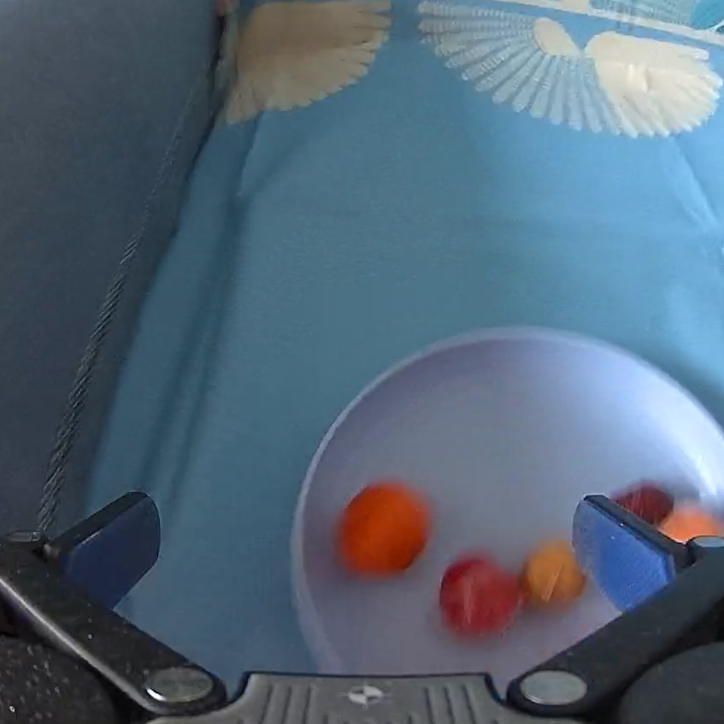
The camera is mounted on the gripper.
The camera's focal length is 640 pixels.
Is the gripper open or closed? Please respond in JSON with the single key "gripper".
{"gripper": "open"}
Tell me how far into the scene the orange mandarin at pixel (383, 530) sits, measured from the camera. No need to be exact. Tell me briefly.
Around 229 mm.
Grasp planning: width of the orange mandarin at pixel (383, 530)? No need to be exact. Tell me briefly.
The orange mandarin at pixel (383, 530): about 36 mm.
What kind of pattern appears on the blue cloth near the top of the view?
Pale, fan-like shell shapes
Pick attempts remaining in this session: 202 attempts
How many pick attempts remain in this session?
202 attempts
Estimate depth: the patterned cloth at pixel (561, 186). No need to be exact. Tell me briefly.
It's about 383 mm away.
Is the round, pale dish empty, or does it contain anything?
The dish is not empty, as it contains several round, fruit-like items.
